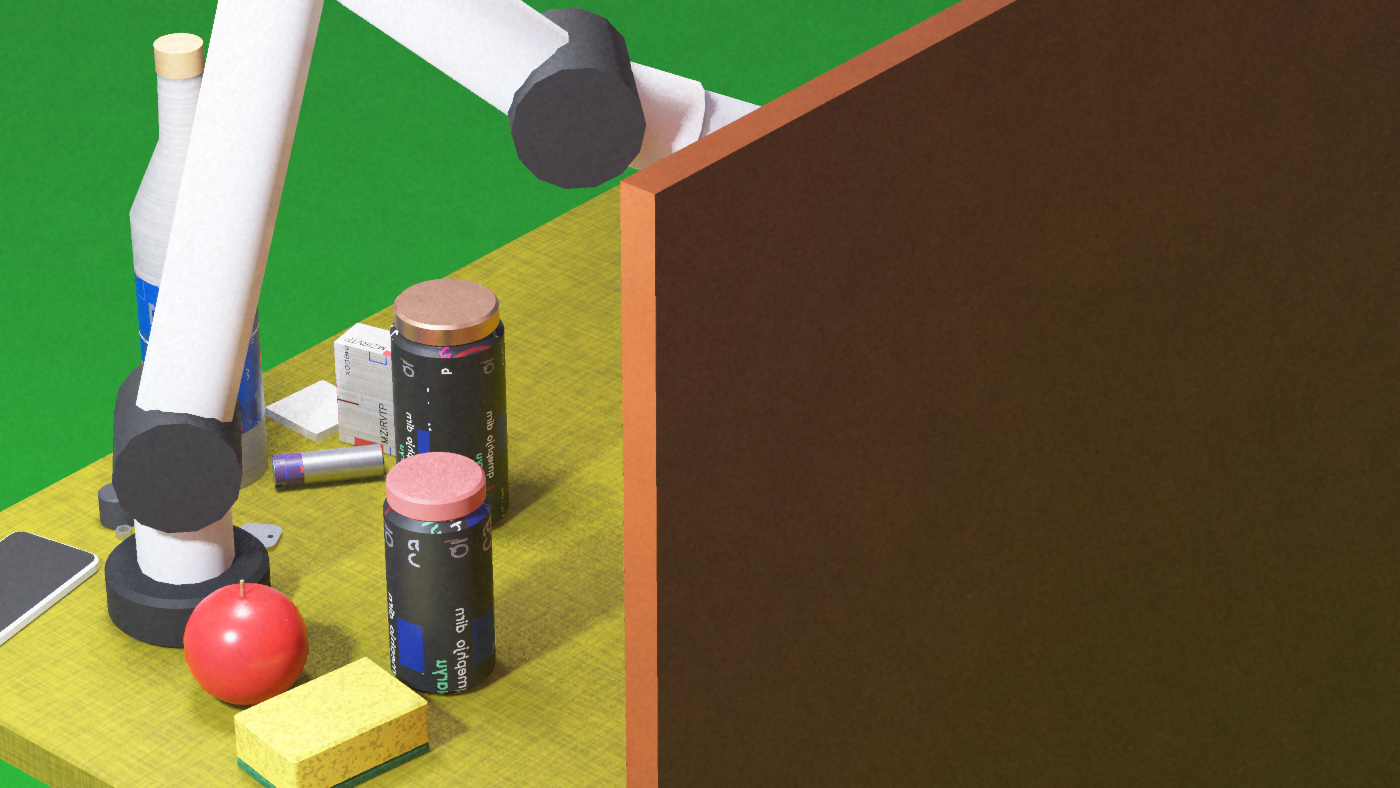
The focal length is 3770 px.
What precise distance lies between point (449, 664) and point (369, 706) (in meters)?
0.073

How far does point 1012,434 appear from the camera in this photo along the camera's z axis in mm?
1975

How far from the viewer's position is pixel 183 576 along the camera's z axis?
226.6 cm

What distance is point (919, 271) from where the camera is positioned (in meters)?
1.850

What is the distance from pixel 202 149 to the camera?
213.9 centimetres

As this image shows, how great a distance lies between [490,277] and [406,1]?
0.607 m

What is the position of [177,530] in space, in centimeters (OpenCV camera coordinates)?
(-30.9, 8.1, 223.5)

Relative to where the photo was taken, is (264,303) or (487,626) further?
(264,303)

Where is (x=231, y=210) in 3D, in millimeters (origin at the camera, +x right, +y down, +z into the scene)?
(-267, -104, 2148)

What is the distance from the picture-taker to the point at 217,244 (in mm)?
2158

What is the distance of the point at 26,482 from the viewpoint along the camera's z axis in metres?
3.705

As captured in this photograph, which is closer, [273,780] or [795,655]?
[795,655]

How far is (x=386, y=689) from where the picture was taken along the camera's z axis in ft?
7.117

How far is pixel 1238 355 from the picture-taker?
7.050ft

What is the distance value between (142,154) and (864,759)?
252.4cm

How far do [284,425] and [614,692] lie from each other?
0.384 metres
